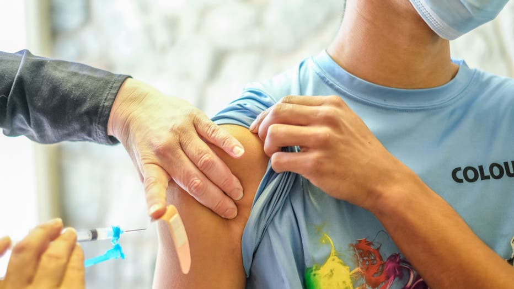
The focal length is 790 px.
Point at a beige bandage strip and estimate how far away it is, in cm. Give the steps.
Location: (178, 236)
Endpoints: (169, 205), (188, 271)
Size in the image = √((188 - 169)² + (271 - 205)²) = 69 px
Real size ≈ 6.0 cm
Distance = focal length × real size / size in the image = 790 × 6.0 / 69 = 68.7 cm
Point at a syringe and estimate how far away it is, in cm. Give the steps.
Location: (101, 234)
Endpoints: (76, 236), (145, 229)
Size in the image = √((145 - 76)² + (236 - 229)²) = 69 px
Real size ≈ 7.3 cm
Distance = focal length × real size / size in the image = 790 × 7.3 / 69 = 83.6 cm
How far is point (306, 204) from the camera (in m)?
0.83
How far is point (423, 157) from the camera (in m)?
0.87
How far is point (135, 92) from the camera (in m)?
0.87
